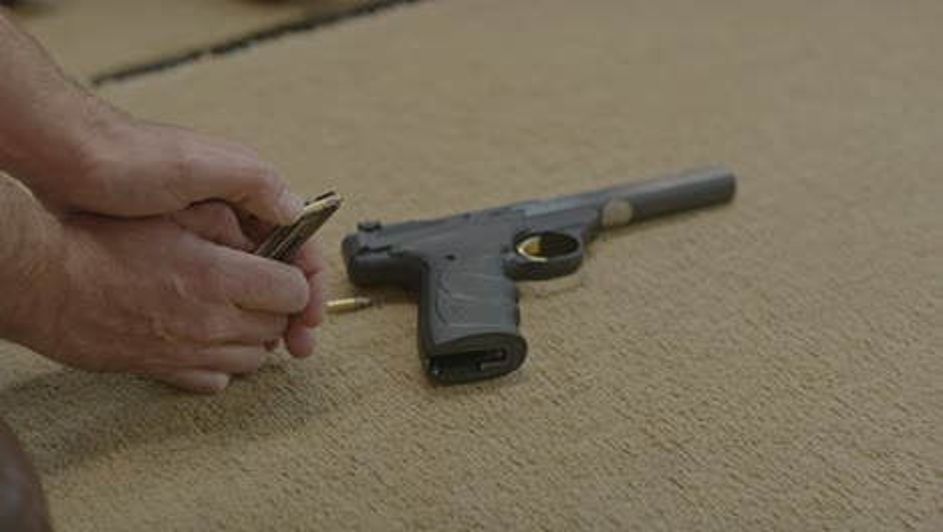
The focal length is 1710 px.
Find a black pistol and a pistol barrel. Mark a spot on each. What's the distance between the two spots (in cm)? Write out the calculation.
Black pistol: at (504, 256), depth ≈ 93.0 cm
Pistol barrel: at (674, 194), depth ≈ 101.4 cm
Offset across the image ≈ 10.8 cm
Depth offset = 101.4 - 93.0 = 8.4 cm
Total distance = √(offset across the image² + depth offset²) = √(10.8² + 8.4²) = 13.7 cm
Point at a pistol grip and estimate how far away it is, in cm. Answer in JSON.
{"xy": [468, 319], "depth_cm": 86.2}
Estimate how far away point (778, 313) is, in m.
0.923
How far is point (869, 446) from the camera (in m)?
0.823
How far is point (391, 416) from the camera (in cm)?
85.0
